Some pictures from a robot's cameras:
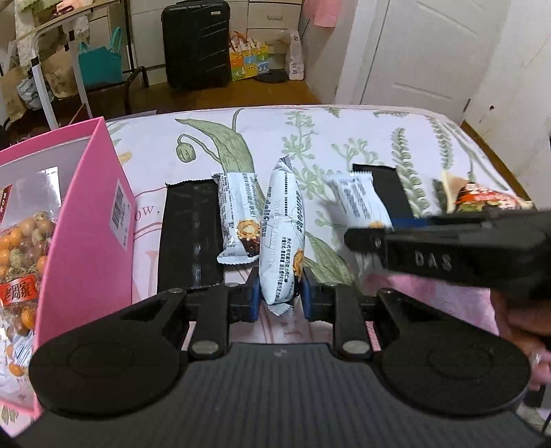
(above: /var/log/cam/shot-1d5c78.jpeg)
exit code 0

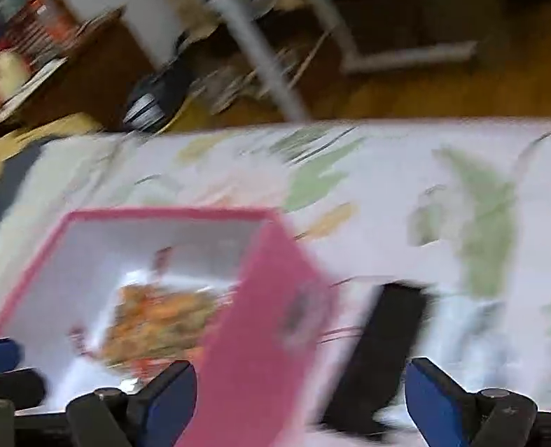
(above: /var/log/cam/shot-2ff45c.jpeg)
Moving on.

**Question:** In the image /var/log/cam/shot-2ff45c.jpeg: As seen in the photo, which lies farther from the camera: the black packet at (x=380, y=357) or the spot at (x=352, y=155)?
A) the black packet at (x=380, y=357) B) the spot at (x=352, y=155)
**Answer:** B

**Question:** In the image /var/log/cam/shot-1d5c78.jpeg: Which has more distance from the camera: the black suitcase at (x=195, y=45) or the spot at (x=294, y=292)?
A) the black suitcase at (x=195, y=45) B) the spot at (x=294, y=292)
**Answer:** A

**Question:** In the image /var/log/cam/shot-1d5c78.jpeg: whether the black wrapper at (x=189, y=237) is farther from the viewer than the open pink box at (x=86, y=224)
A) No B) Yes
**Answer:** B

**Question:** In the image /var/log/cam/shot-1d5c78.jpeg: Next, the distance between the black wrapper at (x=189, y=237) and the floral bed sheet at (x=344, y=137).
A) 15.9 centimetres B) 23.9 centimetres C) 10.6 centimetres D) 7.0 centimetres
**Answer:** B

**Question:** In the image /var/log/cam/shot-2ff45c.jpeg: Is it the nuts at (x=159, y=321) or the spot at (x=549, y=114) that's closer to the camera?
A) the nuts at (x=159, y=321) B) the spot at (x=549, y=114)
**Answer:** A

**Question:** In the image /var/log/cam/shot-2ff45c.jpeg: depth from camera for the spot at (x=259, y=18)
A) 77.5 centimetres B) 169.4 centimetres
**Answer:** B

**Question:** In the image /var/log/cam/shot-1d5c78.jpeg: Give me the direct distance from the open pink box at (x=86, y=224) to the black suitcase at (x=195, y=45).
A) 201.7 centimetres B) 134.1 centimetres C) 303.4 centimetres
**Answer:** B

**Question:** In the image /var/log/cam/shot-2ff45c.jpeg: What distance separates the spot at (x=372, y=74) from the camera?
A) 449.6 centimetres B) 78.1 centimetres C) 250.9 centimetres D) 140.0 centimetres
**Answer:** D

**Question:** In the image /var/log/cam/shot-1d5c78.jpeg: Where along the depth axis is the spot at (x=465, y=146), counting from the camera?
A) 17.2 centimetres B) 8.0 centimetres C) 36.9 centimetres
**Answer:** C

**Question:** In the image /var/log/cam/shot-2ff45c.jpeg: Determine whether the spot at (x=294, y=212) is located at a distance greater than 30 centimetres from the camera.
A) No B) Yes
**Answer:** B

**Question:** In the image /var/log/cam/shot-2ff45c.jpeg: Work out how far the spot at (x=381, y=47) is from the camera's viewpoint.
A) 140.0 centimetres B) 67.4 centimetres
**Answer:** A

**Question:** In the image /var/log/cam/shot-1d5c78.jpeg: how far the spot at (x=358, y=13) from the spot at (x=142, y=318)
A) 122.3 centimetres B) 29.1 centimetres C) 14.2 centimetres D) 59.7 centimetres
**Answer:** A

